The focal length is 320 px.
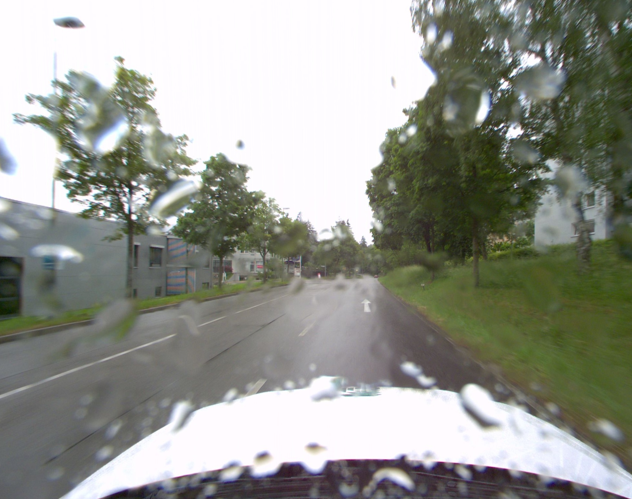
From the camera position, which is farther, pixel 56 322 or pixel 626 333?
pixel 56 322

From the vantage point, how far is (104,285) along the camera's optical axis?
22.6 meters

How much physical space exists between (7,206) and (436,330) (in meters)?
20.1

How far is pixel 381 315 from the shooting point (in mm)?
10232

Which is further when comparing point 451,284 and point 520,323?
point 451,284

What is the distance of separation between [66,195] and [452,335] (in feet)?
49.1

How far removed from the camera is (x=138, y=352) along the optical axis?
239 inches

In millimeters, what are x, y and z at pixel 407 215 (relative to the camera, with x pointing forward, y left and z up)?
(23054, -6893, 2493)

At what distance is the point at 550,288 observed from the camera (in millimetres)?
8721

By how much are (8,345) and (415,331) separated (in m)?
8.82

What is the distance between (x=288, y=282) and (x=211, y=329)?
27.2m

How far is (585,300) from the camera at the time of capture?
7091mm

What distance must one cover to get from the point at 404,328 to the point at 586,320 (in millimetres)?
3990

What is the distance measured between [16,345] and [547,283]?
12633mm

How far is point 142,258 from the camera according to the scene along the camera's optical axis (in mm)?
29117

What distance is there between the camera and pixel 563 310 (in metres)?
7.28

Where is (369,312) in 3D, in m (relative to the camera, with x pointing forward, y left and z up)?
(10.82, -1.91, -2.19)

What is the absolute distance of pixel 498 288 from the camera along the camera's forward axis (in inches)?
475

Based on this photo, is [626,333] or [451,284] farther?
[451,284]

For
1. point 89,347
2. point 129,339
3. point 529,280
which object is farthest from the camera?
point 529,280

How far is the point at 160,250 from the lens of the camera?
105 feet

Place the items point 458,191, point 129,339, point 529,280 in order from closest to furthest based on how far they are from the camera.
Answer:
point 129,339
point 529,280
point 458,191

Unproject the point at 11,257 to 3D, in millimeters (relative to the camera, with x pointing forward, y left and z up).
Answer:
(16984, 14489, -435)
